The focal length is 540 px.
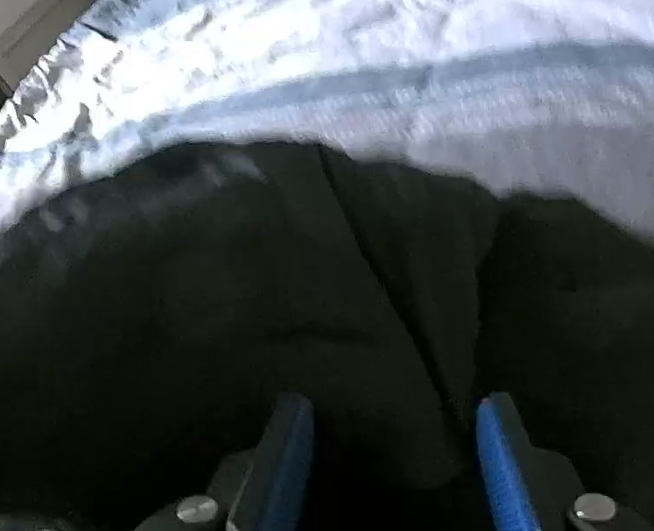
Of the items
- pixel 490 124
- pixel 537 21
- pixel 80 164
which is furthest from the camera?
pixel 80 164

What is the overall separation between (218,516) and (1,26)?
194.1 centimetres

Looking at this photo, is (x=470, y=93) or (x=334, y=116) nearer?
(x=470, y=93)

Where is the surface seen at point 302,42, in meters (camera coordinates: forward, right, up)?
(0.593, -0.034, 0.261)

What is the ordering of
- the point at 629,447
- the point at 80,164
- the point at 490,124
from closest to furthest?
the point at 629,447 < the point at 490,124 < the point at 80,164

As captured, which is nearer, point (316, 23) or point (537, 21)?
point (537, 21)

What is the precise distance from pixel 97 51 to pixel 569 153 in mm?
952

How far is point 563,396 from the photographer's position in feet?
0.577

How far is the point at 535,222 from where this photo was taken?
0.796ft

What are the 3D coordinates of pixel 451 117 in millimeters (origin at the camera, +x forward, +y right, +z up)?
(407, 97, 118)

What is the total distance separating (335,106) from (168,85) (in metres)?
0.323

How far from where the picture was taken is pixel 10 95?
1577 millimetres

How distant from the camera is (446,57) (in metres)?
0.461

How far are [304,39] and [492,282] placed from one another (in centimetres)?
47.7

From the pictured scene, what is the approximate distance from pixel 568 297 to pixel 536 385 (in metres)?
0.045

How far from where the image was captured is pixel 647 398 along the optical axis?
6.81 inches

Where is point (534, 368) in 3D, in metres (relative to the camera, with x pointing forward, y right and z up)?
(0.184, 0.075, -0.038)

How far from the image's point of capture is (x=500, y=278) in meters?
0.216

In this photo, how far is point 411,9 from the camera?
54.3cm

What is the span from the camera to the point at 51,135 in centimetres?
79.7

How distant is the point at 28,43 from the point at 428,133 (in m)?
1.744

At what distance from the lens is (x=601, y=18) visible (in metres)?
0.397

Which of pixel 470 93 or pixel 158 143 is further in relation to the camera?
pixel 158 143
